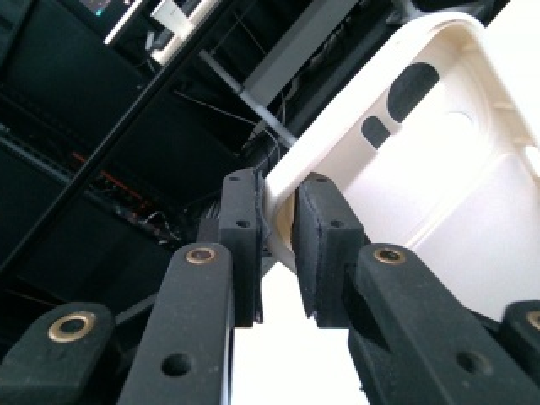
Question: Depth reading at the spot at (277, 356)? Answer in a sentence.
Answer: The spot at (277, 356) appears at a camera distance of 29.7 cm.

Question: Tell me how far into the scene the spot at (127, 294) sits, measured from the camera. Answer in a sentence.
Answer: The estimated depth of the spot at (127, 294) from the camera is 126.2 cm.

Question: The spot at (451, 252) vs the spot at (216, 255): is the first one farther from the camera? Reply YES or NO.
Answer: YES

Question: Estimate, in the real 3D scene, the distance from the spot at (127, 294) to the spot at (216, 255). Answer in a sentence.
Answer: In the real scene, the spot at (127, 294) and the spot at (216, 255) are separated by 132.1 cm, point to point.

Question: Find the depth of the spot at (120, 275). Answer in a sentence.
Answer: The photo places the spot at (120, 275) at a depth of 126.6 cm.

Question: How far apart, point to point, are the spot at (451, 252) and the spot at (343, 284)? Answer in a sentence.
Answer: The spot at (451, 252) and the spot at (343, 284) are 6.5 cm apart.

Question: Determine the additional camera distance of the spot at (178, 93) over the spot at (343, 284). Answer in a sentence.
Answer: With the spot at (343, 284) set to zero depth, the spot at (178, 93) sits at 146.3 cm.

